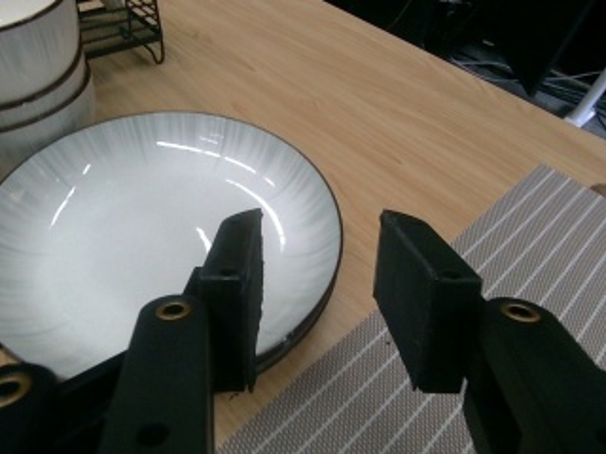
Of point (114, 320) and point (315, 95), the one with the larger depth is point (315, 95).
Measured from the camera, point (576, 263) is 28.4 cm away.
Point (161, 195) has a depth from the camera of 25.6 cm.
